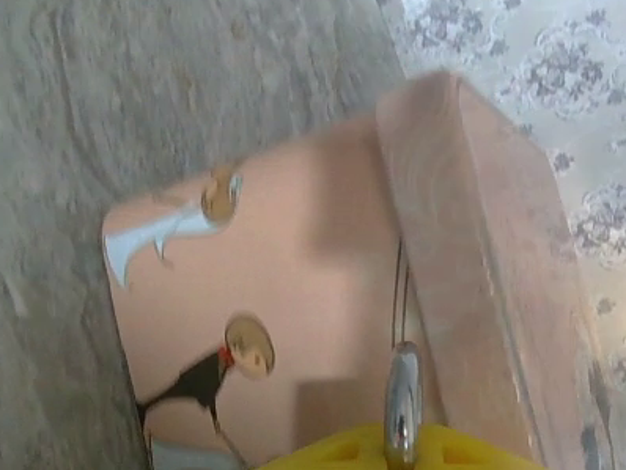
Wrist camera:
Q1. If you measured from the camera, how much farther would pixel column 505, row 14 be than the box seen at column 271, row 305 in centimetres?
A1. approximately 27.3 cm

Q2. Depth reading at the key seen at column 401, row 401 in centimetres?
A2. approximately 7.9 cm

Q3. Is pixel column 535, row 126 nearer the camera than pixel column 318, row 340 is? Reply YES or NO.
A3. NO

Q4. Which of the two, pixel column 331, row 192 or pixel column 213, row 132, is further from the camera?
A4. pixel column 213, row 132

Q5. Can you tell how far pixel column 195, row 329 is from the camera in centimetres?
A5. approximately 13.1 cm

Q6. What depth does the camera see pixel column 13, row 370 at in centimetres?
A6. approximately 12.0 cm

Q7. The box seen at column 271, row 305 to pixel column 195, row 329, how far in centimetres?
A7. approximately 2.0 cm

